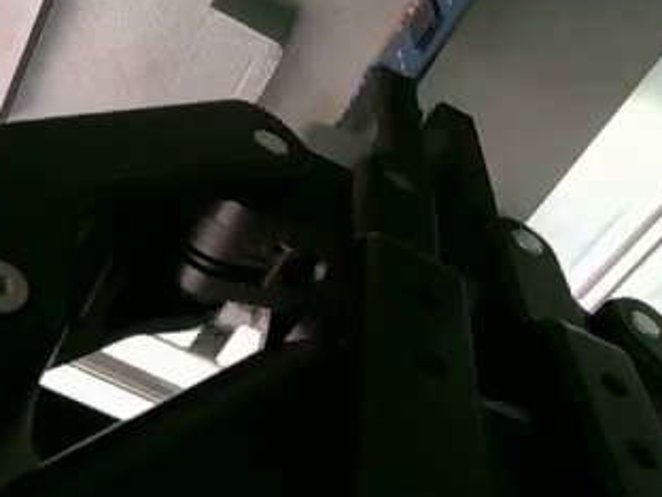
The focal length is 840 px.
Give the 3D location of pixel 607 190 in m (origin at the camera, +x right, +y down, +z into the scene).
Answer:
(0.068, -0.014, 0.204)

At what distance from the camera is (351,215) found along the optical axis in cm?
11.6

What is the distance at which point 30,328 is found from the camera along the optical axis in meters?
0.07

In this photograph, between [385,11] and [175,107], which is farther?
[385,11]

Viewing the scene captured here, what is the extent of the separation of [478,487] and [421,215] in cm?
4.9

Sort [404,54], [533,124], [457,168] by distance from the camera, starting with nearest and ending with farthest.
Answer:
[457,168] → [404,54] → [533,124]

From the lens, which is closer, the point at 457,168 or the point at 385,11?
the point at 457,168

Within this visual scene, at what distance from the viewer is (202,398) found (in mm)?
81

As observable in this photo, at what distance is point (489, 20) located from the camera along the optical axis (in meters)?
0.18

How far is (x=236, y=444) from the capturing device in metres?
0.08

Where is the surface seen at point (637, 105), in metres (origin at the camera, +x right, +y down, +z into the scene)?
(0.071, -0.033, 0.190)

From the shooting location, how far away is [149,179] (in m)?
0.10

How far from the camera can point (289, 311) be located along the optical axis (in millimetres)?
109

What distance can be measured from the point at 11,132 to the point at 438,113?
0.272ft

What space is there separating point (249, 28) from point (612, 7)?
7.6 centimetres

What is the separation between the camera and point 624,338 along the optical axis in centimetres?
11.8

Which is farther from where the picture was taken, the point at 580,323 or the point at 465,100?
the point at 465,100

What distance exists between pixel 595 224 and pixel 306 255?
0.12 m

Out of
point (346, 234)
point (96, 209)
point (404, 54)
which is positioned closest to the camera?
point (96, 209)

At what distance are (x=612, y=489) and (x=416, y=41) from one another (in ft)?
0.33

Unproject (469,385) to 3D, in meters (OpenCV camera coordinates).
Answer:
(0.014, 0.014, 0.086)

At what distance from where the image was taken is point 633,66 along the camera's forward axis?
18.1 centimetres
